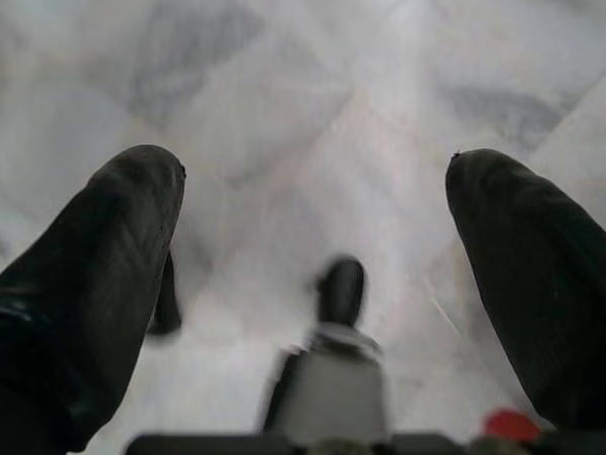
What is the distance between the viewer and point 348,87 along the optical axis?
2.042ft

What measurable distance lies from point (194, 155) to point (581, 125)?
1.977ft

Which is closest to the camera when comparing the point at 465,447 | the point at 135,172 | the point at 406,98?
the point at 465,447

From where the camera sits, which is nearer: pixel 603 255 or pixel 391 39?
pixel 603 255

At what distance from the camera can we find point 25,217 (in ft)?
2.160

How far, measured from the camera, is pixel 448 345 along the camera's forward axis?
60.8 cm

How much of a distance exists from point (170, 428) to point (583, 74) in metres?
0.840

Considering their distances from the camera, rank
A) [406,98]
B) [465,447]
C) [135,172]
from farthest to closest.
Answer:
[406,98] > [135,172] > [465,447]

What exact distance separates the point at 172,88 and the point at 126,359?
631 millimetres

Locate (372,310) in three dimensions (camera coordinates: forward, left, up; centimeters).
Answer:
(61.6, -10.6, -12.5)

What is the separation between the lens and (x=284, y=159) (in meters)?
0.626

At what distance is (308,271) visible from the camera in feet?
2.039

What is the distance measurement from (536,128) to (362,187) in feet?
0.939

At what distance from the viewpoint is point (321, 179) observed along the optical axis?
2.048 feet

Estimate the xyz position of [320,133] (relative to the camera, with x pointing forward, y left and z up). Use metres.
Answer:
(0.624, -0.027, 0.144)

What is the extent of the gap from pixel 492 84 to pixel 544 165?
0.151m

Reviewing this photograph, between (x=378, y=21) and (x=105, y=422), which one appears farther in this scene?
(x=378, y=21)

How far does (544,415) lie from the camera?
7.3 cm

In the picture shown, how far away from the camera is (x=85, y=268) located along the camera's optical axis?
62 millimetres

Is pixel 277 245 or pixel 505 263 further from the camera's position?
pixel 277 245

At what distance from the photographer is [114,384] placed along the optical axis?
0.237 feet

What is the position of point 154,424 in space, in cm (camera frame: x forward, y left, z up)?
(63.3, 22.7, -30.2)

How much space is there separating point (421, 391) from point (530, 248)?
23.90 inches
